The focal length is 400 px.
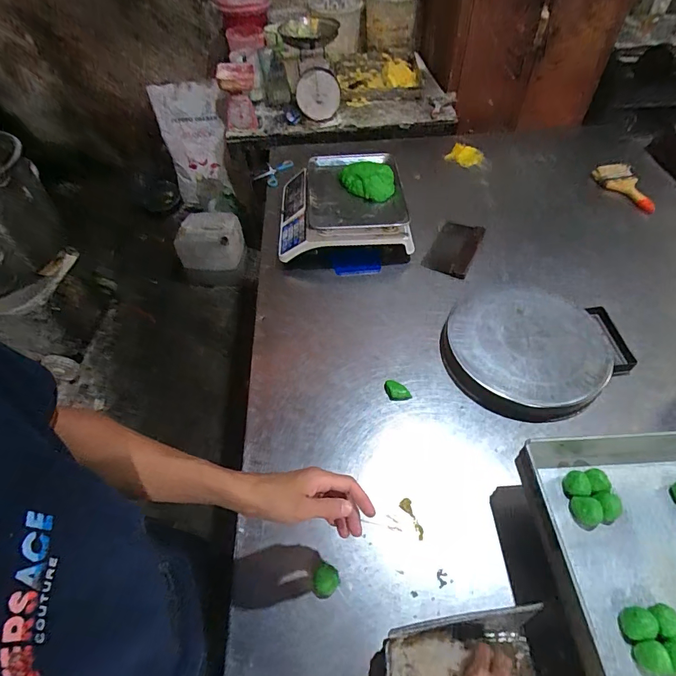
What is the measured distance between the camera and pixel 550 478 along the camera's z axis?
23.42 inches

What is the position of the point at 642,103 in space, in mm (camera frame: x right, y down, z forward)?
(1387, -1067, 1806)

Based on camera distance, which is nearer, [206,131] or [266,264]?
[266,264]

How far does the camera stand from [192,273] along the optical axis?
199.4 centimetres

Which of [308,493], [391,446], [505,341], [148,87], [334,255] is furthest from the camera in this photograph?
[148,87]

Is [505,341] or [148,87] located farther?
[148,87]

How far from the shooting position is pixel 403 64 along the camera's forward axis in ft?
6.73

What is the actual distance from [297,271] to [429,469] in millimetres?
569

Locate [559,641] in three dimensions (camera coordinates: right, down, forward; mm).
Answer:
(302, 414, 542)

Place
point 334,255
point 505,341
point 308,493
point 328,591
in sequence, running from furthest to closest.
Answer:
point 334,255
point 505,341
point 328,591
point 308,493

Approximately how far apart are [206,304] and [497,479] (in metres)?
1.67

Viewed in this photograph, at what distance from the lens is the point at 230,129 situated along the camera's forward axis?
1.66m

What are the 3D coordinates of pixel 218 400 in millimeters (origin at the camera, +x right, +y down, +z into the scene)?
(-534, 280, 1777)

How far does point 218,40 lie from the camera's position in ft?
6.75

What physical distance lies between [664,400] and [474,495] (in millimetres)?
405

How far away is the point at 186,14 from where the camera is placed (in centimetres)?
207.8

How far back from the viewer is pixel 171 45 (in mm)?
2162

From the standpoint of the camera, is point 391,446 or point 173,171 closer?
point 391,446

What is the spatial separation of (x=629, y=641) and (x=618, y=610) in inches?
1.23

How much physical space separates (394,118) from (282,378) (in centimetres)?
142.5

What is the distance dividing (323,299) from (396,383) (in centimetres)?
28.9

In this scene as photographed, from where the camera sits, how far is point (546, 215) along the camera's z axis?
1117 millimetres

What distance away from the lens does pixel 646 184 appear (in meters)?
1.07
